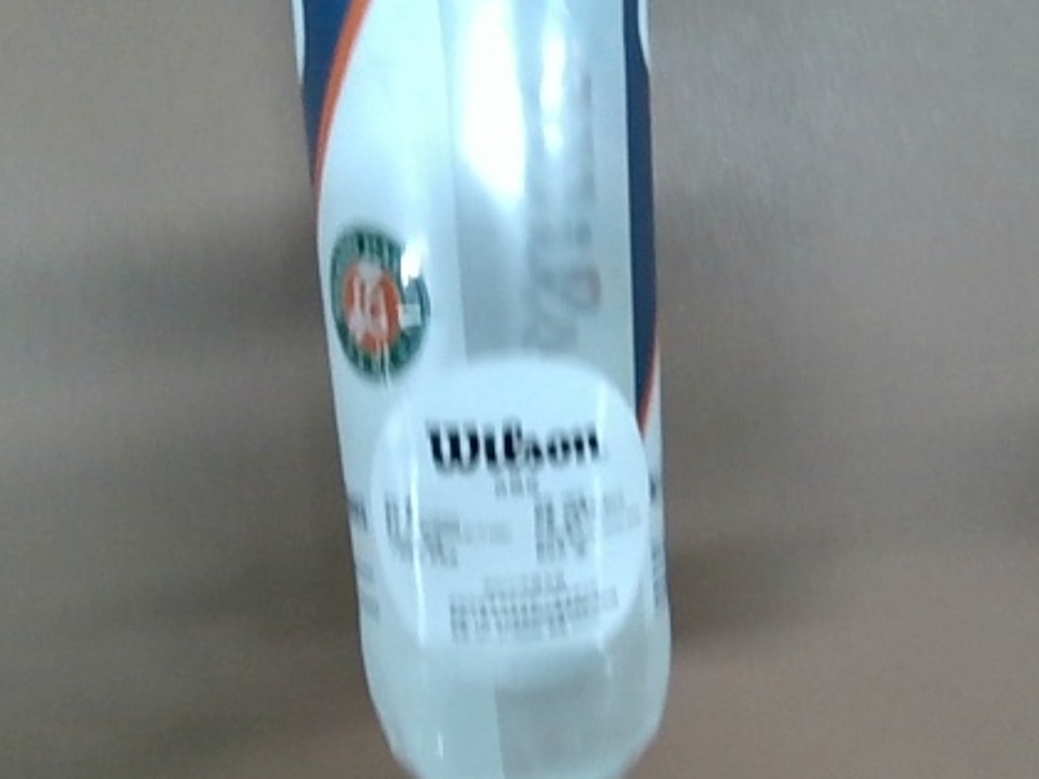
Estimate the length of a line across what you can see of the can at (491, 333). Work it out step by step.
True span ≈ 6.8 cm
Edge pixels: (328, 339), (655, 328)
Span in pixels = √((655 - 328)² + (339 - 328)²) = 327 px
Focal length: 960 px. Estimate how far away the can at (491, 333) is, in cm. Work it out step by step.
Distance = focal length · true span / span in pixels = 960 · 6.8 / 327 = 20.0 cm
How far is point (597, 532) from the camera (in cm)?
20.2
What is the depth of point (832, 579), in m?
0.274
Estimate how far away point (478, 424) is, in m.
0.189
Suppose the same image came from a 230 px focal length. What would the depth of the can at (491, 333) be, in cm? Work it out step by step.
Distance = focal length · true span / span in pixels = 230 · 6.8 / 327 = 4.8 cm
